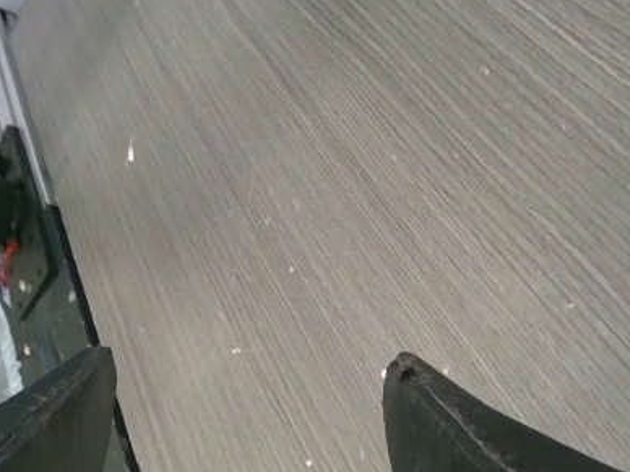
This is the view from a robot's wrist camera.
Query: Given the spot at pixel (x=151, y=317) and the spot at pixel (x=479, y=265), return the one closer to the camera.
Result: The closer one is the spot at pixel (x=479, y=265).
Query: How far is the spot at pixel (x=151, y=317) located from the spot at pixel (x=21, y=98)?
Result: Looks like 0.343 meters.
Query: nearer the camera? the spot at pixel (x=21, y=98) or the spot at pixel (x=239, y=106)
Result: That would be the spot at pixel (x=239, y=106).
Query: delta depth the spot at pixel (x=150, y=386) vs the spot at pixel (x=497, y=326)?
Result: Around 0.157 meters, I think.
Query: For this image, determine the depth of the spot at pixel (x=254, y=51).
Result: The camera is 0.410 meters from the spot at pixel (x=254, y=51).
